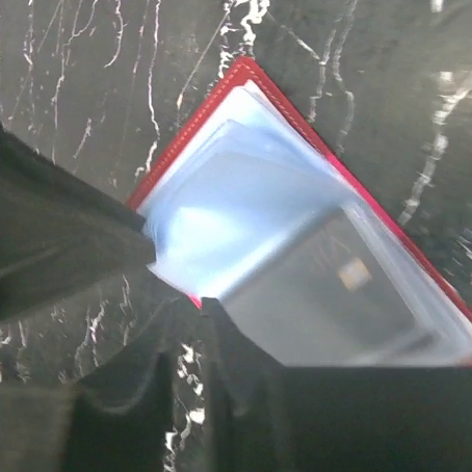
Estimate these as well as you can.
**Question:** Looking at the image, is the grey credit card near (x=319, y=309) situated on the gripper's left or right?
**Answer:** right

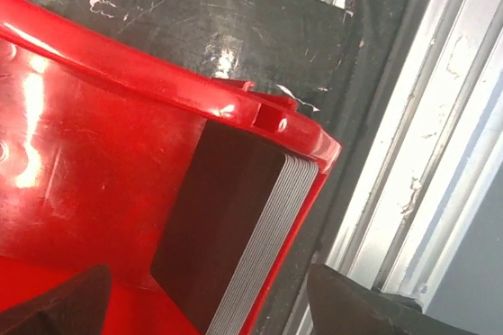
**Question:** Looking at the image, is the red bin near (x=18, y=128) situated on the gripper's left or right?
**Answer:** left

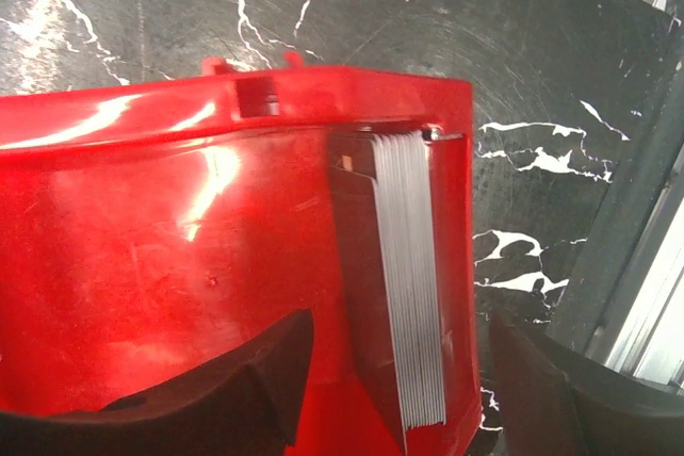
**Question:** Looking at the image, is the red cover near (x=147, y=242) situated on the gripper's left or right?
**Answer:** left

